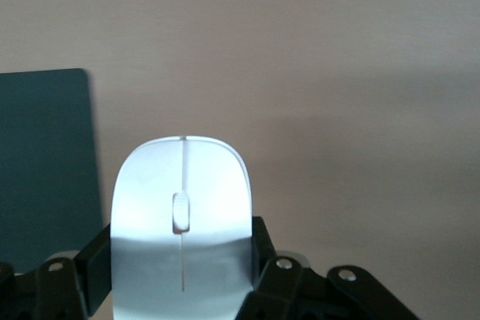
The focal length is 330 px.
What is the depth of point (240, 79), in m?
0.289
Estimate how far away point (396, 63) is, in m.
0.268
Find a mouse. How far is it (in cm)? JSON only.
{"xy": [182, 203], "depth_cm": 12.7}
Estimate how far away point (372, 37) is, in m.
0.268
